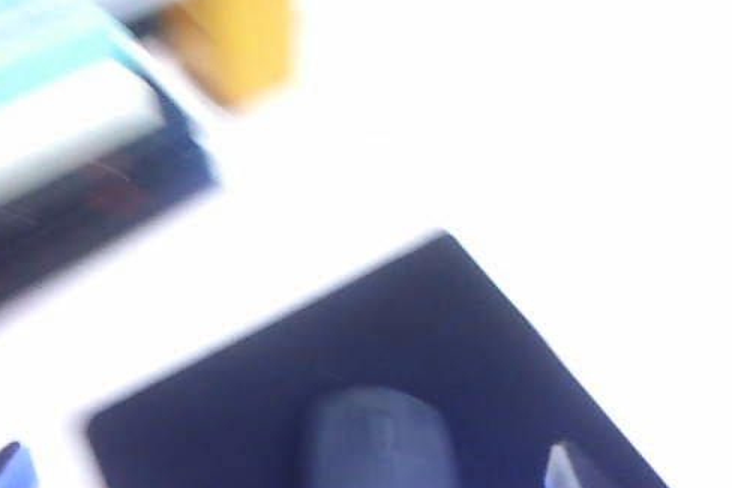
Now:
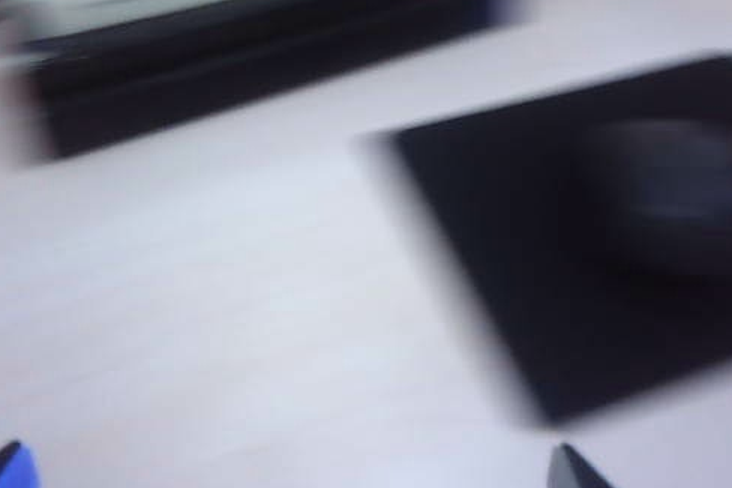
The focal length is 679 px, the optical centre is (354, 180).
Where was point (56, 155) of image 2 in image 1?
out of view
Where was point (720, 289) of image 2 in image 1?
out of view
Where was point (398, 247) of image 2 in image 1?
out of view
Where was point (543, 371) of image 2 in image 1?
out of view
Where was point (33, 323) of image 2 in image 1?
out of view
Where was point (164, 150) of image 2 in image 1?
out of view
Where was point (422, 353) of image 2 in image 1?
out of view
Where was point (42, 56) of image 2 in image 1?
out of view
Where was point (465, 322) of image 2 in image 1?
out of view
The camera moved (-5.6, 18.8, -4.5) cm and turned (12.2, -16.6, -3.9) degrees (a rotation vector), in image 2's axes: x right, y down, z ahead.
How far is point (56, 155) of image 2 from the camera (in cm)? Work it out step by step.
Same point in image 1: out of view, so can't triangulate
Depth by eye ≈ 34.5 cm
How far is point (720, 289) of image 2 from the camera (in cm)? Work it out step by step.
Same point in image 1: out of view, so can't triangulate
Depth by eye ≈ 25.4 cm
